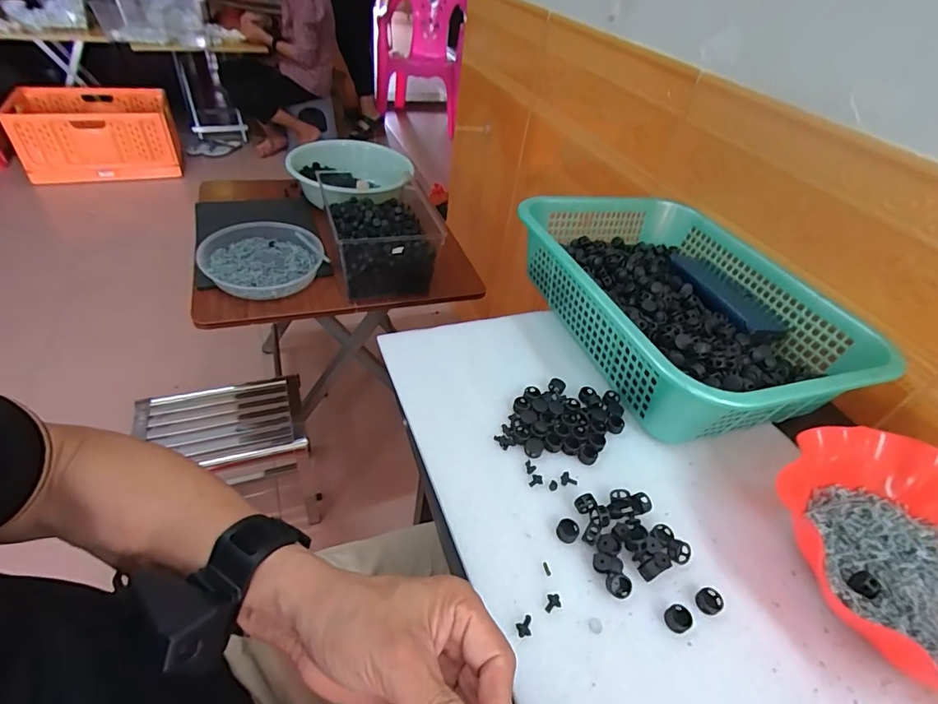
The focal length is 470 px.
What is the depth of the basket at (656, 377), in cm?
56.4
